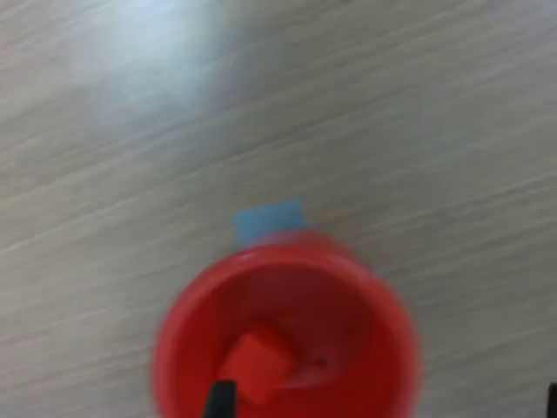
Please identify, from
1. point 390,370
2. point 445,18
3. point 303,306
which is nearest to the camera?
point 390,370

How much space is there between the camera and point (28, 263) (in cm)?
26.7

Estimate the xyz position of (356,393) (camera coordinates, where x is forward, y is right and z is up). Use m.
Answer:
(0.236, 0.035, -0.080)

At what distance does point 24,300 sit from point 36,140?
8.1 cm

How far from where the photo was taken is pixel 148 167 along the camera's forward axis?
256 millimetres

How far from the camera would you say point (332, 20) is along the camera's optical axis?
24.0 cm

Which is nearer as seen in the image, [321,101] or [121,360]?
[321,101]

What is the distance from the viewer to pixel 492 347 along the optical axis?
0.859 feet

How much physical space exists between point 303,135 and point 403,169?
0.163ft

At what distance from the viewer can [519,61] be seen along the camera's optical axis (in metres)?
0.239

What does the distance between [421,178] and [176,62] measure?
126 millimetres

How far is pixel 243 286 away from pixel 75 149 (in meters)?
0.103

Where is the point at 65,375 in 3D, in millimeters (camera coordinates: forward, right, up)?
(276, -109, -85)

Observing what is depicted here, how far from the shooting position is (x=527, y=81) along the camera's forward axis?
240mm

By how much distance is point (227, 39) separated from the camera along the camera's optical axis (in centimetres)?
24.4

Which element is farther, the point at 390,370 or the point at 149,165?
the point at 149,165

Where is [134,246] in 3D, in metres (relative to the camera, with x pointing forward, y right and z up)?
(0.263, -0.071, -0.017)

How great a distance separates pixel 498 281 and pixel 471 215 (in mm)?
35

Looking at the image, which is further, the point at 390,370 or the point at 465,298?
the point at 465,298

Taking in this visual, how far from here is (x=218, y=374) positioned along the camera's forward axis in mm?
239

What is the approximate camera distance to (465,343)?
0.860ft

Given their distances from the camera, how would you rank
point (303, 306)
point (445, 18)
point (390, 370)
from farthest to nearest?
point (303, 306) > point (445, 18) > point (390, 370)

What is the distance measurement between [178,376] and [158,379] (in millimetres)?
11
